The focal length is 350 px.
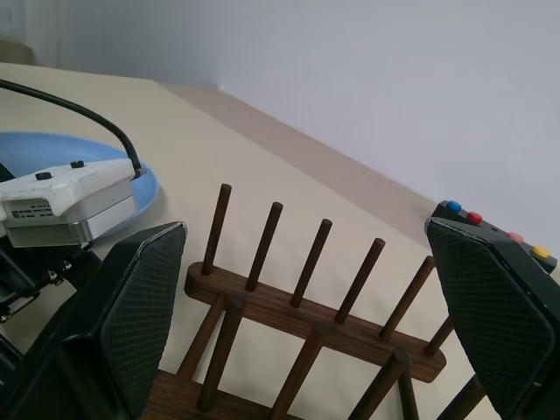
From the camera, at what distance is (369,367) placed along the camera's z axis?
0.244 meters

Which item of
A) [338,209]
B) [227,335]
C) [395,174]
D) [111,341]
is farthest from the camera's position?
[395,174]

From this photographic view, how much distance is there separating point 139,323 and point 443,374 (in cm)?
26.0

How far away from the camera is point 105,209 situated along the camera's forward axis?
145mm

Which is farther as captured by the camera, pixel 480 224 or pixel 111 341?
pixel 480 224

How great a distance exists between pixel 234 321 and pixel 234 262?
147mm

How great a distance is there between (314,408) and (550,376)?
170mm

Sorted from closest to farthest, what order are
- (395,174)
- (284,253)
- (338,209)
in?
1. (284,253)
2. (338,209)
3. (395,174)

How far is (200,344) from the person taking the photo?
0.674 ft

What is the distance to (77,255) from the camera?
0.165 meters

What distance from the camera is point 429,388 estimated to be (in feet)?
0.787

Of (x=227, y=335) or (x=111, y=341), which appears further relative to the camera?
(x=227, y=335)

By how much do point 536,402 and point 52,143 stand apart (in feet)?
1.372

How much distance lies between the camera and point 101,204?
14.2 cm

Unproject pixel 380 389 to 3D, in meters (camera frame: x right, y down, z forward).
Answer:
(0.046, 0.080, 0.150)

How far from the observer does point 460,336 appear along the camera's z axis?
85 mm

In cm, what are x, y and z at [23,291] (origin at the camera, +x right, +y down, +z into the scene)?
(-10.6, 3.5, 14.2)

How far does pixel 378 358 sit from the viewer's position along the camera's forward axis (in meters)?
0.245

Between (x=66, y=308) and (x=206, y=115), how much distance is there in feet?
2.169

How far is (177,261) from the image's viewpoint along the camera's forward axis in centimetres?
9.7

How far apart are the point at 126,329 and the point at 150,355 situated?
0.48 inches

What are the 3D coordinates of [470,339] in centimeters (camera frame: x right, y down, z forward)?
(4.5, 3.1, 7.9)

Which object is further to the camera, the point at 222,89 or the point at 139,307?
the point at 222,89
